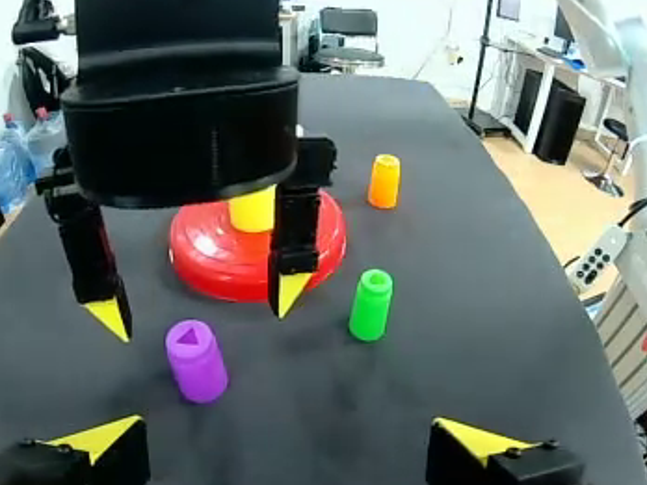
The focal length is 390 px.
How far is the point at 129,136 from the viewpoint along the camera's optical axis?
0.258 feet

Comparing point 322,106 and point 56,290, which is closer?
point 56,290

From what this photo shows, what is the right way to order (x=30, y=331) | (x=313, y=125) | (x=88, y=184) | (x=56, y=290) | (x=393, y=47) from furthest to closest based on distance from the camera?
(x=393, y=47)
(x=313, y=125)
(x=56, y=290)
(x=30, y=331)
(x=88, y=184)

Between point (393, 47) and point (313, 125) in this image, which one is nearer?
point (313, 125)

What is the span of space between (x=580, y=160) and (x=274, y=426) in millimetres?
3434

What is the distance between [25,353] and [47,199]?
0.212 meters

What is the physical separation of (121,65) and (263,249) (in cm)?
25.1

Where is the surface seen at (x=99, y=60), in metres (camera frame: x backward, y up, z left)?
(-0.091, 0.055, 0.062)

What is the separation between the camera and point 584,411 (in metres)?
0.244

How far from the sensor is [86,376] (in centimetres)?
24.8

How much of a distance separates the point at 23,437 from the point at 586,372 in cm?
46.1

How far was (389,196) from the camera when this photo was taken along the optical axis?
1.406ft

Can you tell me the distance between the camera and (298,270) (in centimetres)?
21.0

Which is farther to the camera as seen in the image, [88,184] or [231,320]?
[231,320]

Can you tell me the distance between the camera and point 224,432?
22.9cm

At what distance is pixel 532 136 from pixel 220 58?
2989mm

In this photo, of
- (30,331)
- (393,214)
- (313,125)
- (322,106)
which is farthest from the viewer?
(322,106)

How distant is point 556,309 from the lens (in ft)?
1.092

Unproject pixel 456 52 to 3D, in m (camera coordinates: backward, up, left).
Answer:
(-3.056, 1.693, -1.199)

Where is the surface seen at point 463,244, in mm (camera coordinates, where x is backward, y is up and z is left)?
(-400, 0, -150)

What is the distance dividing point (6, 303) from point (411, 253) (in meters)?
0.416

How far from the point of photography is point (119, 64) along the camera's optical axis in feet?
0.304

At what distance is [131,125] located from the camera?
0.077 metres
